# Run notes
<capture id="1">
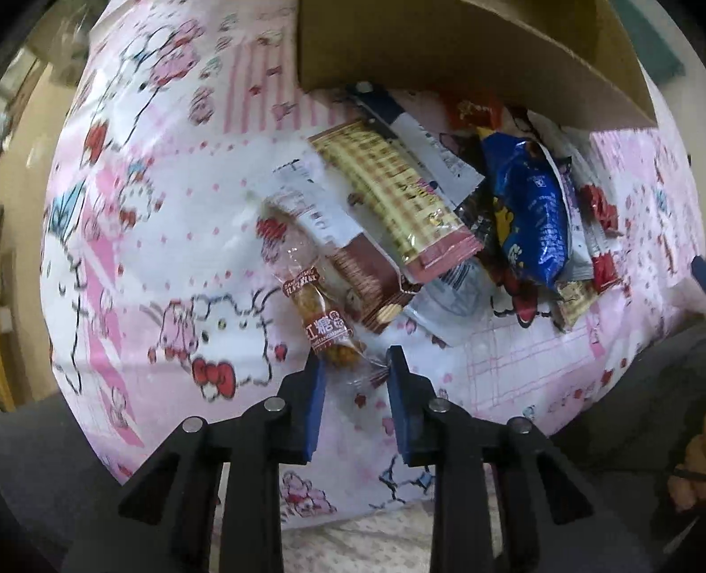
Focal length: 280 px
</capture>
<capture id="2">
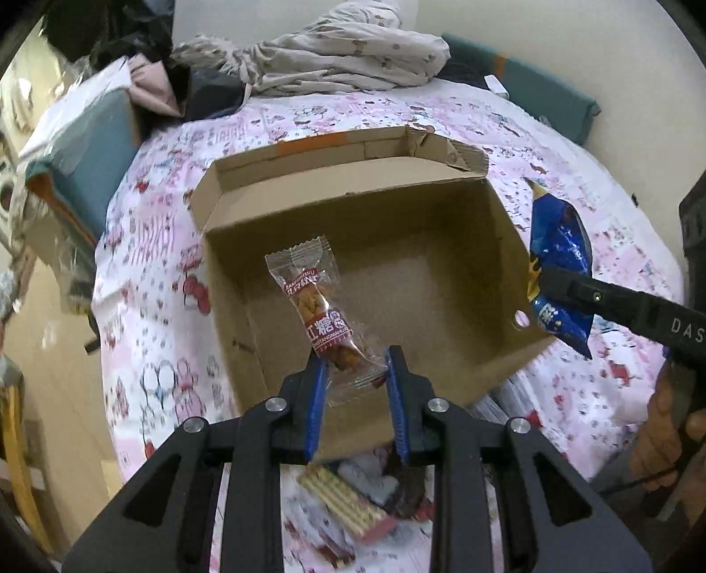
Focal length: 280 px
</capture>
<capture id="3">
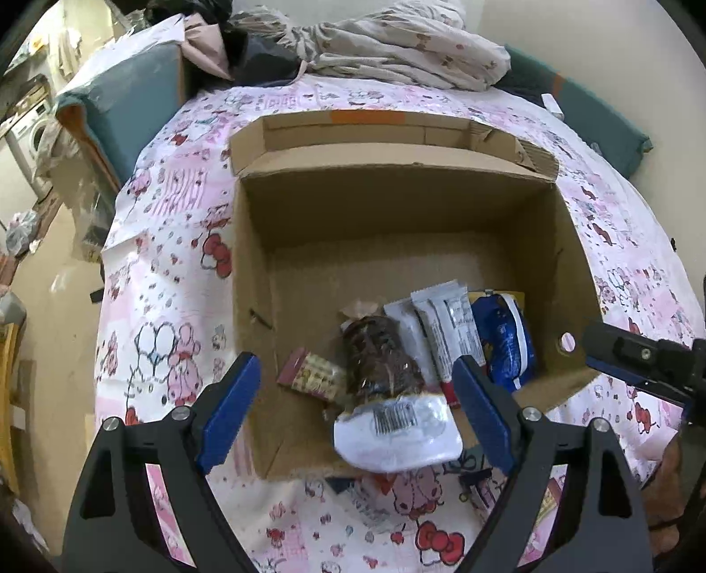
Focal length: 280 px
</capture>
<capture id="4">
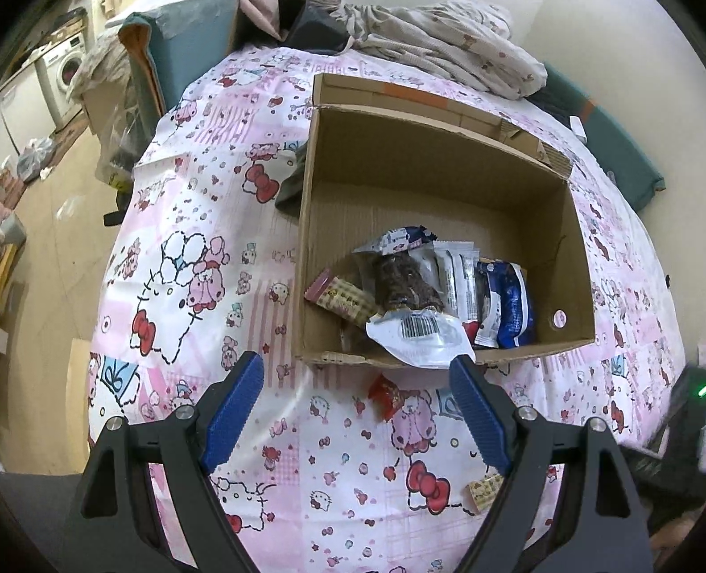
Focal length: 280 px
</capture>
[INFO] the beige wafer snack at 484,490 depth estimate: 0.183 m.
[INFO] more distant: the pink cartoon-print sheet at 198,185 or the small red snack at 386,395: The pink cartoon-print sheet.
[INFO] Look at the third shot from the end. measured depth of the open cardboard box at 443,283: 0.315 m.
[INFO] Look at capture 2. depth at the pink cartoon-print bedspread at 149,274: 0.311 m.
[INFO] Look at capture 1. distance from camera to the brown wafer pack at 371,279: 0.111 m.
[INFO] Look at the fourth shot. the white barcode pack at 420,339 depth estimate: 0.167 m.
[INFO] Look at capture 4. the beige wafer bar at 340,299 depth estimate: 0.237 m.
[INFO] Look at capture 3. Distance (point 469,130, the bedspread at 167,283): 0.441 m.
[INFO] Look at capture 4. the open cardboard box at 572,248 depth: 0.226 m.
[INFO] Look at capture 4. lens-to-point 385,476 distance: 0.192 m.
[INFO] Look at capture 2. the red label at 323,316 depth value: 0.109 m.
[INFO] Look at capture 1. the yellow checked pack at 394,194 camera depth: 0.117 m.
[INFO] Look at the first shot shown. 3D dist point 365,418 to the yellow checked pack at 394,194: 0.108 m.
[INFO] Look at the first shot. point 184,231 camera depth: 0.118 m.
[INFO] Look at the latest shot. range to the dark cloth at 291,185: 0.274 m.
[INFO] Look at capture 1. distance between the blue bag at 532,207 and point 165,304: 0.190 m.
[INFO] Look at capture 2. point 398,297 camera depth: 0.302 m.
